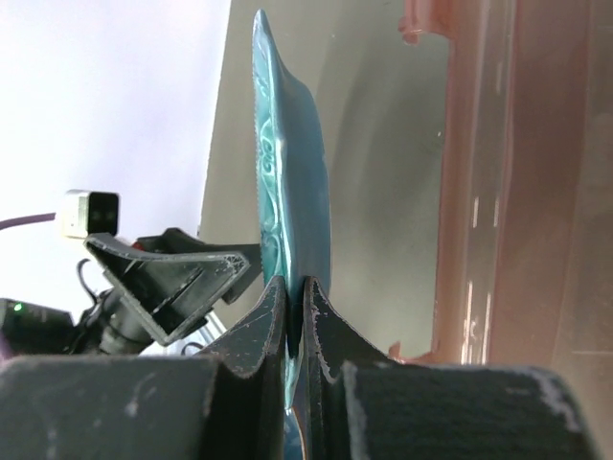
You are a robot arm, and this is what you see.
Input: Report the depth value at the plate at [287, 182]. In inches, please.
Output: 4.8 inches
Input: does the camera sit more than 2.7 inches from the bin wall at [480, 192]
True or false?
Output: true
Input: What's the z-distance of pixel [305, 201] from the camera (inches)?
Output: 5.2 inches
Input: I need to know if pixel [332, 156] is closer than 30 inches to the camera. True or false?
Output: true
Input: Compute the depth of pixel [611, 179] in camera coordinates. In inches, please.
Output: 7.9 inches
